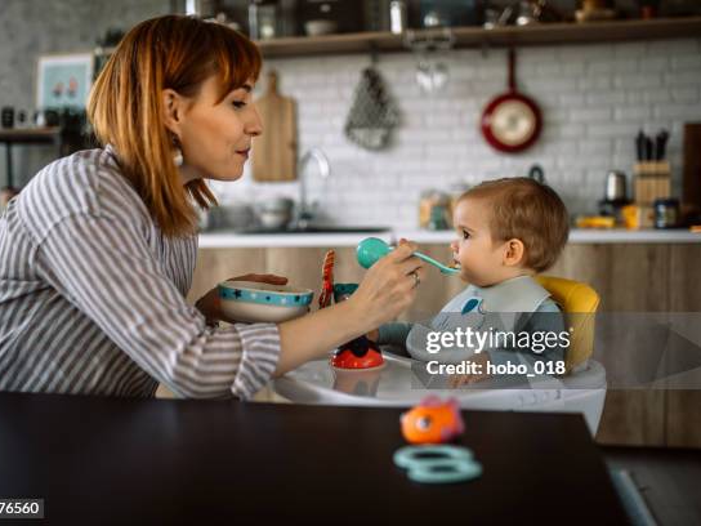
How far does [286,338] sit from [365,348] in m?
0.27

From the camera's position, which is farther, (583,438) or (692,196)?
(692,196)

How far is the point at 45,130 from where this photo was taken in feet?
14.7

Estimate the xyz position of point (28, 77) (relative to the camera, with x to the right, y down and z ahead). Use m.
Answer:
(-2.05, -1.18, 4.89)

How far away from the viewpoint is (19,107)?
16.0 ft

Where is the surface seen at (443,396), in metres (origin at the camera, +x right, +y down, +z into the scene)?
(0.16, 0.22, 1.30)

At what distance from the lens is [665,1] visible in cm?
407

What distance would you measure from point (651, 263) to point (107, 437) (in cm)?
304

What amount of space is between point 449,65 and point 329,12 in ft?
2.40

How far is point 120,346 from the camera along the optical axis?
1.32m

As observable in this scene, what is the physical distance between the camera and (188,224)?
5.06ft

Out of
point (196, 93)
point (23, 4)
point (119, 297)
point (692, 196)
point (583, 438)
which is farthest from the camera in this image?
point (23, 4)

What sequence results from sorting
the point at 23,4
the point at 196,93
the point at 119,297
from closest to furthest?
1. the point at 119,297
2. the point at 196,93
3. the point at 23,4

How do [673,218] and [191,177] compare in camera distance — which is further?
[673,218]

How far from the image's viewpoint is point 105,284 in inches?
50.5

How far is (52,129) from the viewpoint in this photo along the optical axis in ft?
14.7

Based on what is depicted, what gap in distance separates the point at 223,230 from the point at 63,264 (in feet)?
10.6

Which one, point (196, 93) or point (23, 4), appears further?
point (23, 4)

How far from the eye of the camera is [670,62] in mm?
4152

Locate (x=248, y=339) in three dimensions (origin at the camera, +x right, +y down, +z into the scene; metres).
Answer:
(-0.17, 0.13, 1.31)

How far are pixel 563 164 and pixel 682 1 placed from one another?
993mm

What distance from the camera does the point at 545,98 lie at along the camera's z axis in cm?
428

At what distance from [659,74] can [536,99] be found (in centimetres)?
65
